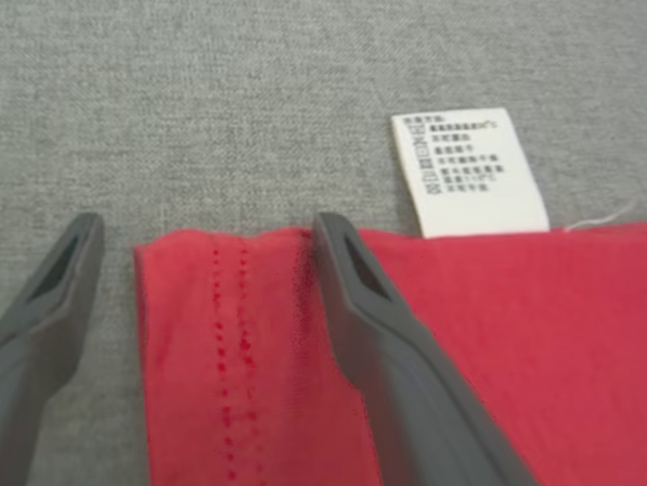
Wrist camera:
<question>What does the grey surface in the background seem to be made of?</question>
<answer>Woven fabric</answer>
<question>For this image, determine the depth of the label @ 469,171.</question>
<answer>around 11.5cm</answer>
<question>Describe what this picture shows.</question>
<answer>Two dark gripper fingers are over the edge of a piece of red fabric with a white printed tag, lying on a grey woven surface.</answer>
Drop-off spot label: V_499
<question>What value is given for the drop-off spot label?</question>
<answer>V_499</answer>
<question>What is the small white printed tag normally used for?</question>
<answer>It tells people how to wash and care for the item.</answer>
